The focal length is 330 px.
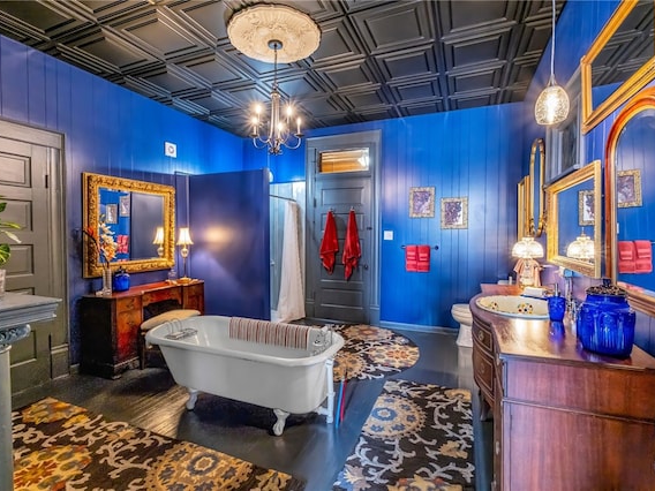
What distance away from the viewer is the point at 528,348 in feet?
4.04

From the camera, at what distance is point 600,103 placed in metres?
1.63

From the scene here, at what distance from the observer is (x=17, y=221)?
8.92ft

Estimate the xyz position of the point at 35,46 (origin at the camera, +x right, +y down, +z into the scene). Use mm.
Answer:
(-2423, -1650, 2773)

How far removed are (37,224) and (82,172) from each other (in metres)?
0.64

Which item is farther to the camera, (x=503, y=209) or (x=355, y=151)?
(x=355, y=151)

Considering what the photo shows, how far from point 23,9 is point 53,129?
93 centimetres

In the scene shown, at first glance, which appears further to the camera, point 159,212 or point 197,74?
point 159,212

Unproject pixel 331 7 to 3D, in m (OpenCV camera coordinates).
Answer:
(0.03, -1.65, 2.28)

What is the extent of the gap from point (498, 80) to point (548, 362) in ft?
10.4

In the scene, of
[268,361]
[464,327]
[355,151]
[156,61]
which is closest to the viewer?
[268,361]

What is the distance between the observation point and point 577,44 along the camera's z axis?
2.00 metres

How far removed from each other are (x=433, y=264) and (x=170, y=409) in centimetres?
331

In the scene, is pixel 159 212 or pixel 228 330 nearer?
pixel 228 330

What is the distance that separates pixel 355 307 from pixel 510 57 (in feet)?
11.1

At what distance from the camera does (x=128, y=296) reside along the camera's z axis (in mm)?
3111

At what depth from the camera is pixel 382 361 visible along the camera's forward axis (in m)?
3.33

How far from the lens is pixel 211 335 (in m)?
2.96

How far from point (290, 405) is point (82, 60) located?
11.3 ft

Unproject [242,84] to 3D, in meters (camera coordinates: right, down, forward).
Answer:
(-0.89, -1.70, 3.50)

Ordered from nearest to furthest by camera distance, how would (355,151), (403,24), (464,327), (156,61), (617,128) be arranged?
(617,128) < (403,24) < (156,61) < (464,327) < (355,151)

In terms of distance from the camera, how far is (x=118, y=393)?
2719 mm

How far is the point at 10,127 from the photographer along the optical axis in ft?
8.74
